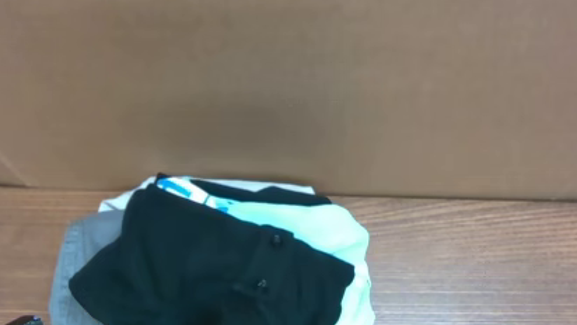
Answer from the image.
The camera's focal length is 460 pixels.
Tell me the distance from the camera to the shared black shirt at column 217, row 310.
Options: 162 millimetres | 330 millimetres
330 millimetres
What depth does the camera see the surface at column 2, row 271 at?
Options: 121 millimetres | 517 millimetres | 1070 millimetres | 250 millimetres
517 millimetres
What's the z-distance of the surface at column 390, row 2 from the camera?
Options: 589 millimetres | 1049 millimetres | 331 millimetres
331 millimetres
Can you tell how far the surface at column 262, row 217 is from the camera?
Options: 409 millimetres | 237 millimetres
409 millimetres
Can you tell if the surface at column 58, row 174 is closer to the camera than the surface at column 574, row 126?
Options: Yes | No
No
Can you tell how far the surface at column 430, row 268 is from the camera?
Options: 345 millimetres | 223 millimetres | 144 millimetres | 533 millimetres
533 millimetres
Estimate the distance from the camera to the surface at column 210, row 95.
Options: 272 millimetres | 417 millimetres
417 millimetres
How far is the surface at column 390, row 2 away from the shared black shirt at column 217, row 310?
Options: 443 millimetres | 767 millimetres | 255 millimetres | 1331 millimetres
255 millimetres
